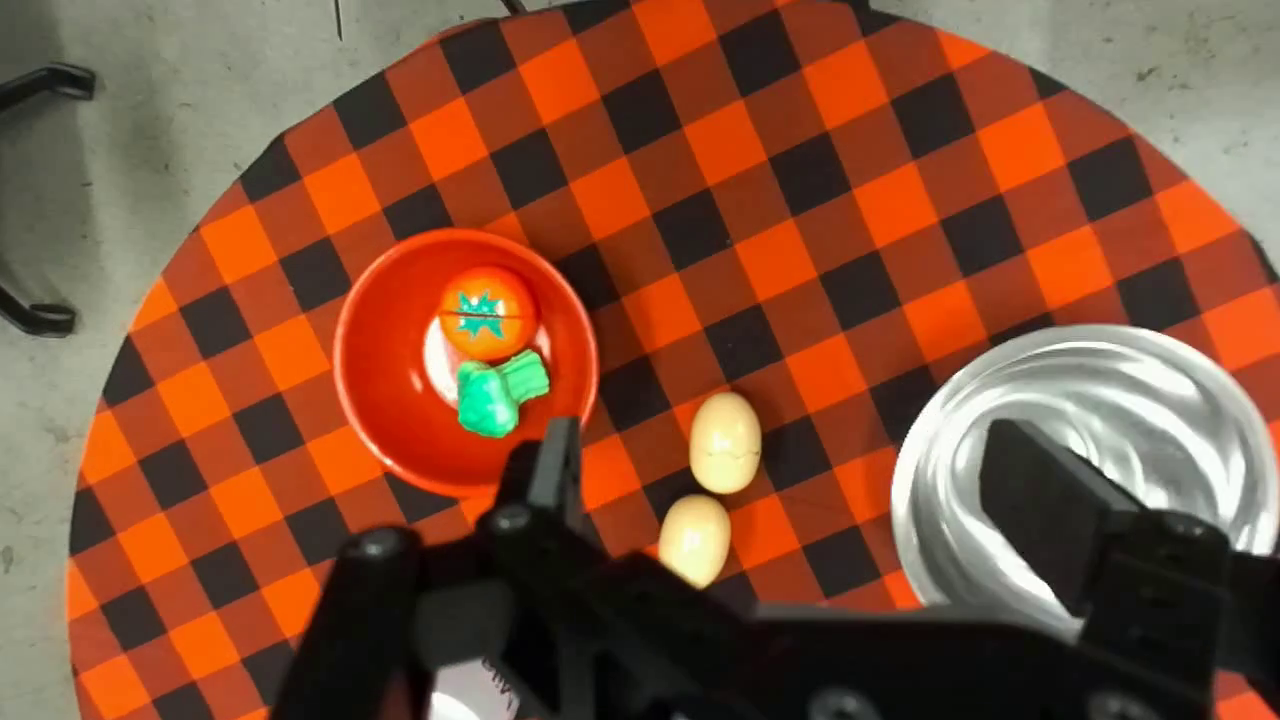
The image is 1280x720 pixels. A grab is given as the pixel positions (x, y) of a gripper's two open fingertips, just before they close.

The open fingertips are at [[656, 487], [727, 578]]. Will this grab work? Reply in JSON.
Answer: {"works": true}

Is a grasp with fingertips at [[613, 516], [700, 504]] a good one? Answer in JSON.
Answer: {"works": false, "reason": "finger_hits_object"}

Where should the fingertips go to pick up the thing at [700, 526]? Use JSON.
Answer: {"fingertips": [[645, 521], [743, 523]]}

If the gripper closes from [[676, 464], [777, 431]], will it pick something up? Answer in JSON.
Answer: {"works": true}

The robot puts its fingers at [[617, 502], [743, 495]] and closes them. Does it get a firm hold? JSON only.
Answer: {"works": false, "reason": "slips"}

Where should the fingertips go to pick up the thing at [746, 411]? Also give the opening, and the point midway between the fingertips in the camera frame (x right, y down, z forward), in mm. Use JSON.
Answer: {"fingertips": [[674, 435], [773, 436]], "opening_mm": 63, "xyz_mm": [52, 47, 469]}

